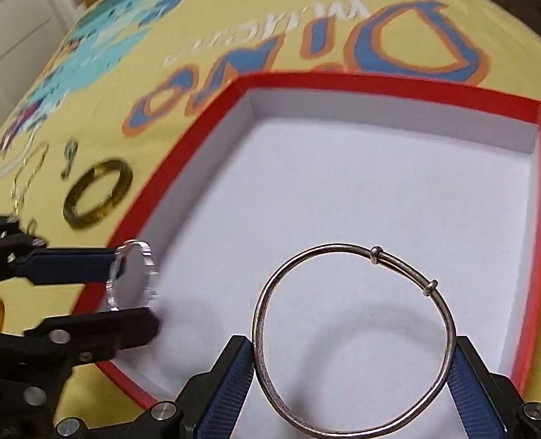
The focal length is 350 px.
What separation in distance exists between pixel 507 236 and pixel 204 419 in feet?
0.501

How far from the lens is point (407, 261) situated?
155 mm

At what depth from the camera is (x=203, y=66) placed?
0.373 meters

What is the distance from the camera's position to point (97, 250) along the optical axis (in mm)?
161

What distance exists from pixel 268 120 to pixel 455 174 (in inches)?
5.51

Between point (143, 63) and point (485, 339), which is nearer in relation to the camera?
point (485, 339)

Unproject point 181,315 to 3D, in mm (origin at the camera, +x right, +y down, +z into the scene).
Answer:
(-51, 52, 187)

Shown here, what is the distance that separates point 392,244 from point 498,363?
0.077m

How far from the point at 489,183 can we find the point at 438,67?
0.137 m

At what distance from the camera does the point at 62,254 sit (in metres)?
0.147

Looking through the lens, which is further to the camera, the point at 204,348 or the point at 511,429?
the point at 204,348

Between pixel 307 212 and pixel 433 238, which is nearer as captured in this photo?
pixel 433 238

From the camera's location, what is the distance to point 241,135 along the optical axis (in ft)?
0.834

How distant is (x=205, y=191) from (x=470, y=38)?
11.19 inches

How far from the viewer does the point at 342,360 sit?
0.463 ft

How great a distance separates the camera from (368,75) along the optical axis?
0.618ft

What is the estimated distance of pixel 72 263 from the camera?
0.495 feet

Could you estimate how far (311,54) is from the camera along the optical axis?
0.987ft

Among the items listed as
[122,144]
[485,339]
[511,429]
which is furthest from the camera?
[122,144]

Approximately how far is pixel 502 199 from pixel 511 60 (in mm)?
187

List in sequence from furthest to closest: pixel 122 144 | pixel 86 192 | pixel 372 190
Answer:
pixel 122 144
pixel 86 192
pixel 372 190

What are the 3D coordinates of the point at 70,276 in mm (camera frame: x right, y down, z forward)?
(-101, 25, 152)

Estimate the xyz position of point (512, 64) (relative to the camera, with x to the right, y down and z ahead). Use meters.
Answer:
(0.203, -0.146, 0.234)
